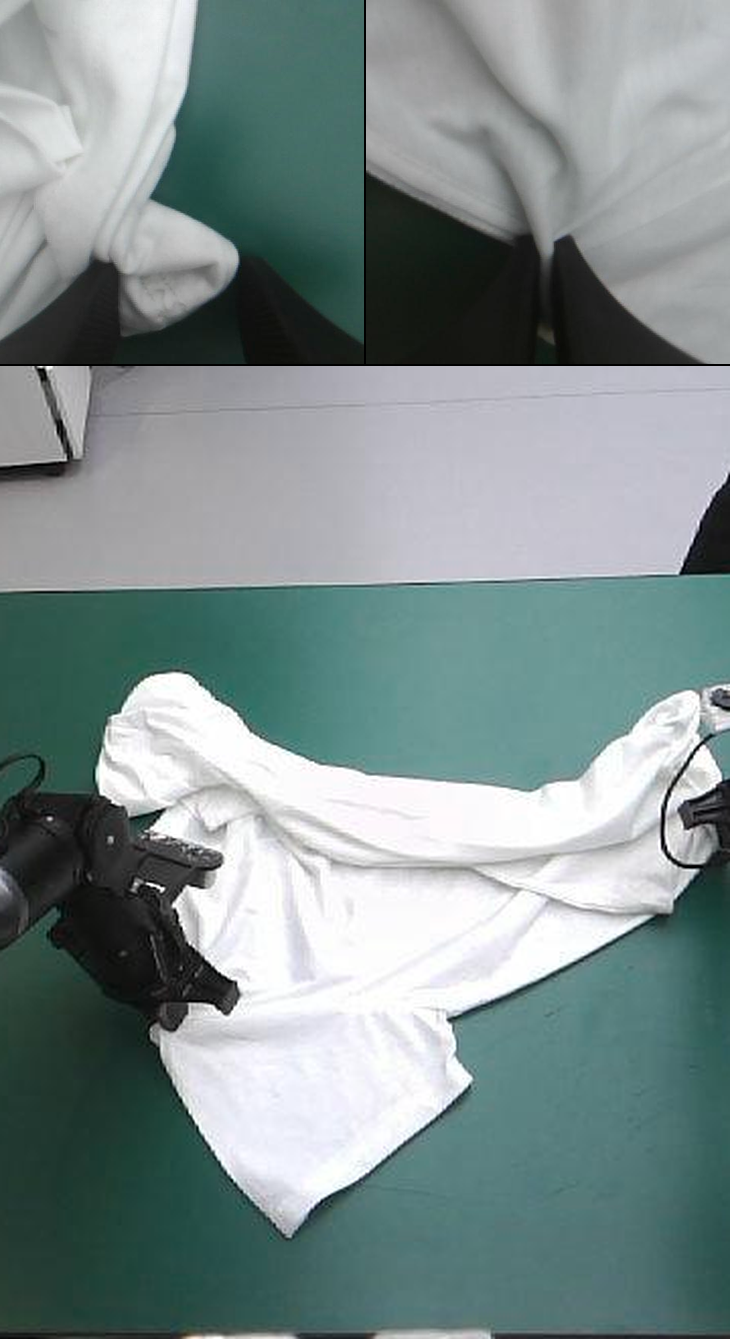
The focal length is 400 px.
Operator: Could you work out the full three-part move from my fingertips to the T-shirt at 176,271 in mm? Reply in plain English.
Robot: 1 millimetre to the left, 6 millimetres up and 3 millimetres back to get there.
